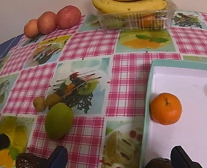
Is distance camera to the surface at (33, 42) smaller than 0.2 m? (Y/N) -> N.
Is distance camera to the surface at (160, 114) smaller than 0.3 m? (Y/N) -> Y.
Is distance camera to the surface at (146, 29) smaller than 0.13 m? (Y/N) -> N.
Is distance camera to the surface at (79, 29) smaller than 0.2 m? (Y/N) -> N.
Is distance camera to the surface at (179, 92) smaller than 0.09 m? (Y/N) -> N.
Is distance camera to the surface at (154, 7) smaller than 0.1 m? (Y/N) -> N.
